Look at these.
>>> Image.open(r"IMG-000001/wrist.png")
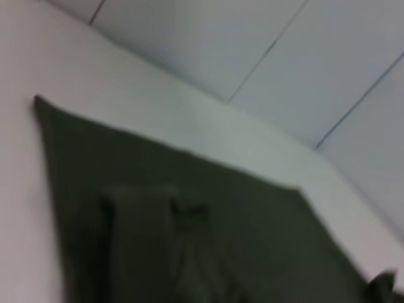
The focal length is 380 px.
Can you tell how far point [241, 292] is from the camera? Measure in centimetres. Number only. 37.9
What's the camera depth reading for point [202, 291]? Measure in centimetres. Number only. 34.8
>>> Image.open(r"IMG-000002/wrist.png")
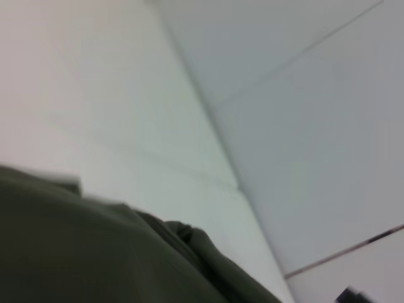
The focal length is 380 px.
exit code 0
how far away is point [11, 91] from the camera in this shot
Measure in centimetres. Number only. 29.9
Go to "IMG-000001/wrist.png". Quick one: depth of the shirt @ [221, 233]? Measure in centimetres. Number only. 44.5
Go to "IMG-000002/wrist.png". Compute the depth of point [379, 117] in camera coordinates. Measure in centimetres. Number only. 62.7
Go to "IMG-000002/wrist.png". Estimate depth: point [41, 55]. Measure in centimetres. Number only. 36.1
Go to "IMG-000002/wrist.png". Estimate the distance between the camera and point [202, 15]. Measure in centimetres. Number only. 81.3
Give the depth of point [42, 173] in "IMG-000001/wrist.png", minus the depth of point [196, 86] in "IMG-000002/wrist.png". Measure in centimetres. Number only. -41.1
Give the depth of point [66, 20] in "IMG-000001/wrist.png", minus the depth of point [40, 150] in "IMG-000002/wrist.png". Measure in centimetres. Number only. 39.7
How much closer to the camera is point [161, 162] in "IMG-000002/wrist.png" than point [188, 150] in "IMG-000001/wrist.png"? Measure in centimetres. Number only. 11.5
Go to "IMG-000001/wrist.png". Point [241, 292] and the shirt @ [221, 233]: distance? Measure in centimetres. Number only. 8.0
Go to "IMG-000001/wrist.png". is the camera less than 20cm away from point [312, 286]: No.
